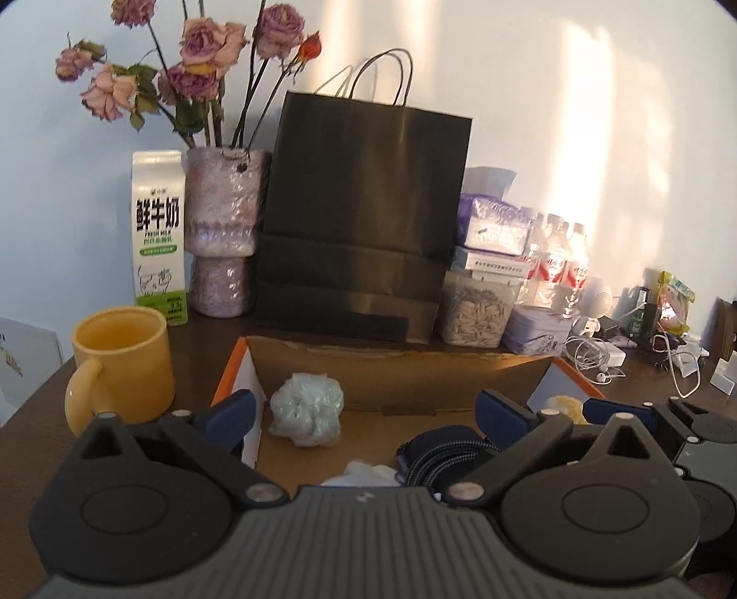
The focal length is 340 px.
Prompt: the depth at the surface at (576, 73)?
Response: About 46.1 cm.

Prompt: Quick one: the surface at (288, 154) or the surface at (592, 193), which is farther out from the camera?
Response: The surface at (592, 193).

Prompt: What's the depth to the surface at (200, 251)?
Response: About 41.9 cm.

Prompt: does the camera sit more than 80 cm from the surface at (165, 84)
Response: No.

Prompt: Tell me the distance between the camera and the surface at (557, 169).
Response: About 53.2 cm.

Prompt: Report the depth value at the surface at (411, 172).
Response: About 42.3 cm.

